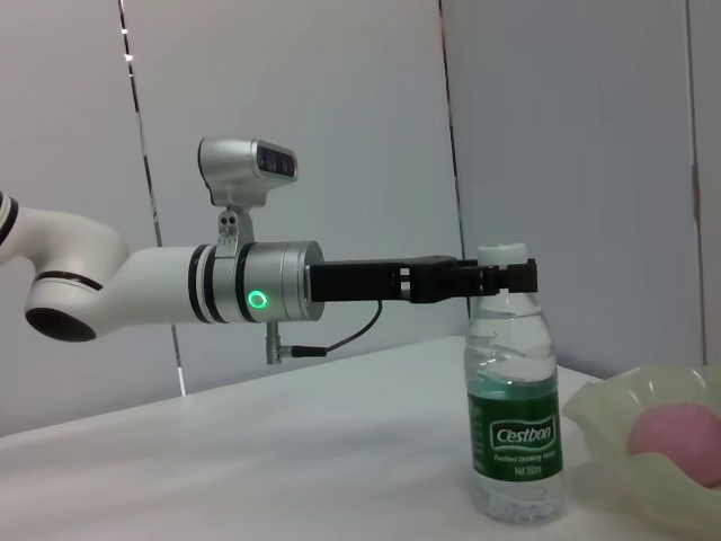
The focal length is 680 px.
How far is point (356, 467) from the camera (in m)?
0.563
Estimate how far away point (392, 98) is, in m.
0.896
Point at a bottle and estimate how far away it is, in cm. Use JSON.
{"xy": [512, 380], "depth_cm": 42.5}
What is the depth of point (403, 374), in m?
0.807
